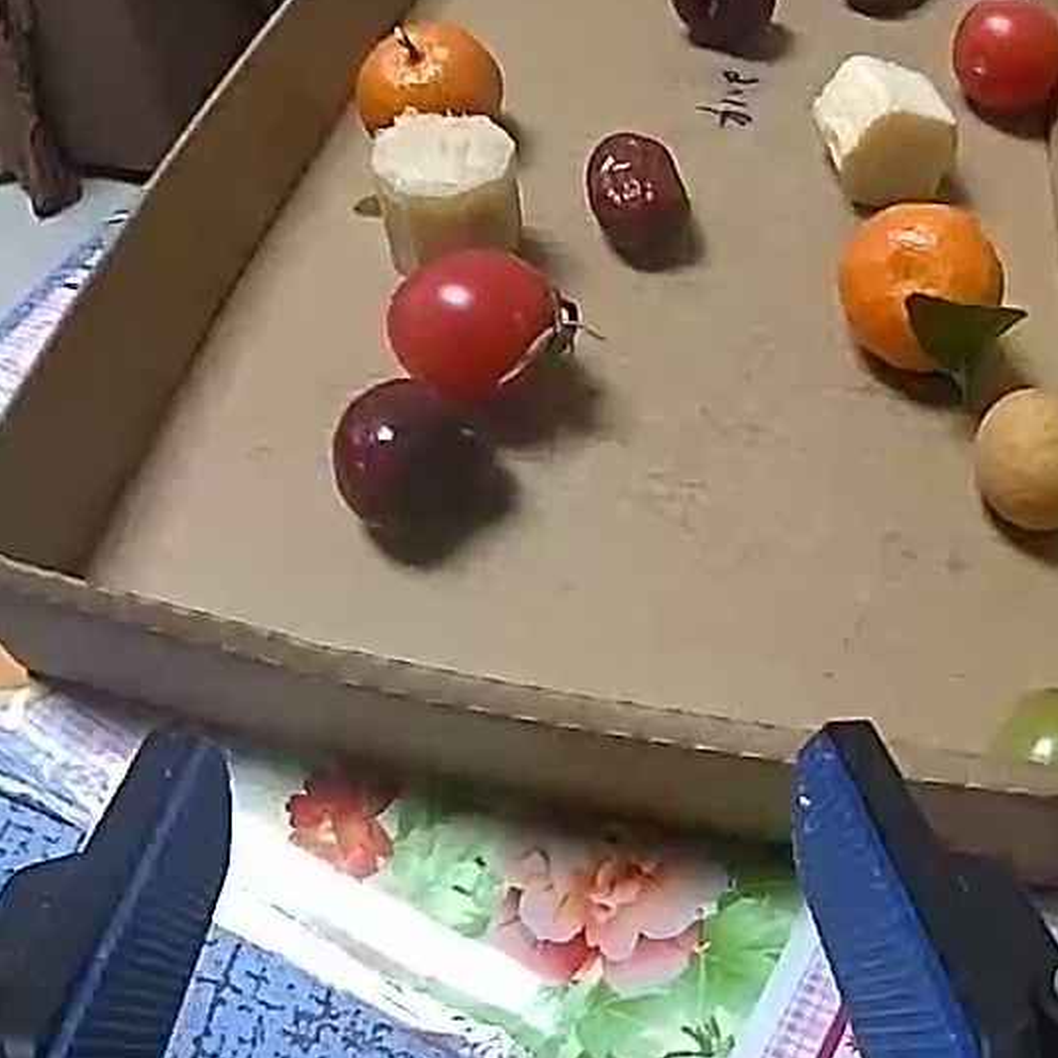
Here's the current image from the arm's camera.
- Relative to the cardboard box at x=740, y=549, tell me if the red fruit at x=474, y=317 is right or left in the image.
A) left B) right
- A
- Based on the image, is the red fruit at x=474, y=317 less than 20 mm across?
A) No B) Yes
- A
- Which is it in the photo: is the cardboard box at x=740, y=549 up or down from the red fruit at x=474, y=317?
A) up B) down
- B
